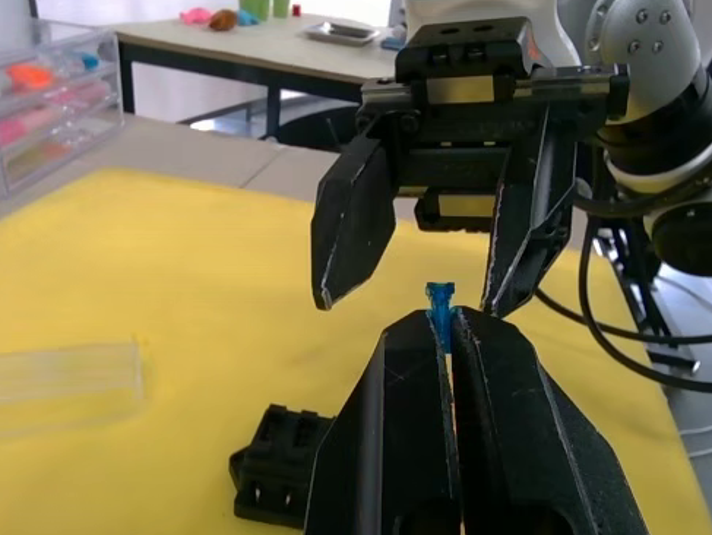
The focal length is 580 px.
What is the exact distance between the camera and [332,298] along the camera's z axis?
13.8 cm

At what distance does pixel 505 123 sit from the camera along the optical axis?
163 mm

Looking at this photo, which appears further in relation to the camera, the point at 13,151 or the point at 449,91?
the point at 13,151

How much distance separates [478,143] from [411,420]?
11.9cm

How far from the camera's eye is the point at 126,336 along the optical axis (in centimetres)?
34.6

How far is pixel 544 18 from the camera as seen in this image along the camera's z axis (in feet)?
0.56

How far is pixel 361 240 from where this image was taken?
6.13 inches

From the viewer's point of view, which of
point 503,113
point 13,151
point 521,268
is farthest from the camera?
point 13,151

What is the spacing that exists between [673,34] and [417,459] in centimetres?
23.8

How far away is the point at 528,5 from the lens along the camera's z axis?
6.62 inches

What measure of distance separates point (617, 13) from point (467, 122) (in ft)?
0.36

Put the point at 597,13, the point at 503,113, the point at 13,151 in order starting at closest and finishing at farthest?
the point at 503,113, the point at 597,13, the point at 13,151

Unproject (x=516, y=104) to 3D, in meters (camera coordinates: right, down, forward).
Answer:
(0.045, -0.046, 0.159)

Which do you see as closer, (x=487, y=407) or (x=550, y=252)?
(x=487, y=407)

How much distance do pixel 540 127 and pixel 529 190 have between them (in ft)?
0.09

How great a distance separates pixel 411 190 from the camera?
0.602 ft

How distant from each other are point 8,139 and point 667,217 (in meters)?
0.53

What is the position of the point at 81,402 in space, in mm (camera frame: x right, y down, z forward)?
(-140, 69, 293)

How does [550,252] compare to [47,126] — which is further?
[47,126]

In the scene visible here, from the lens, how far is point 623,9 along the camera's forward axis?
22.2 cm

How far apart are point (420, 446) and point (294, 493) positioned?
0.20 meters

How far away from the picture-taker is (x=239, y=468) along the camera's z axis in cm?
25.9

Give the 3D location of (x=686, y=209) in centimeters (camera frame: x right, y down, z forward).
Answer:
(17.3, -3.0, 29.1)
